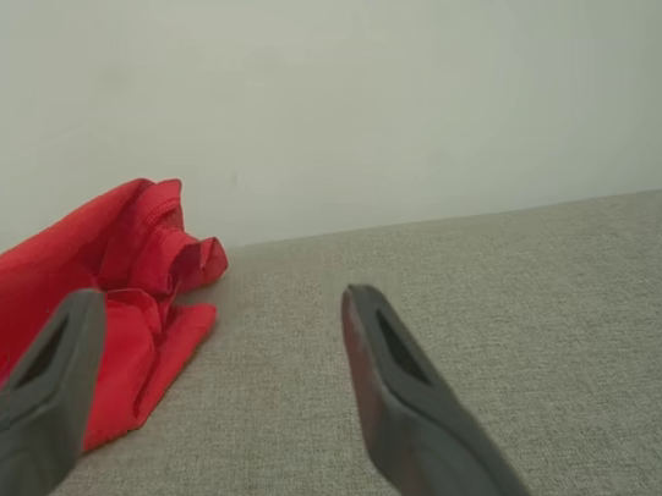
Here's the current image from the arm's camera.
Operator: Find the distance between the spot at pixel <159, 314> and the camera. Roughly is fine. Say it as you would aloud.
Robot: twenty-nine centimetres
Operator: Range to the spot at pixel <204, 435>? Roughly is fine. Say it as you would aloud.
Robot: twenty-four centimetres
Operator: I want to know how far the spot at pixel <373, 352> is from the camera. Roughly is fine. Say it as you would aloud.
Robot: nine centimetres
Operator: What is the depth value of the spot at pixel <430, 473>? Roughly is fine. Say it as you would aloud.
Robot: seven centimetres
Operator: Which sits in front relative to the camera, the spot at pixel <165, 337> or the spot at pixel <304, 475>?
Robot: the spot at pixel <304, 475>
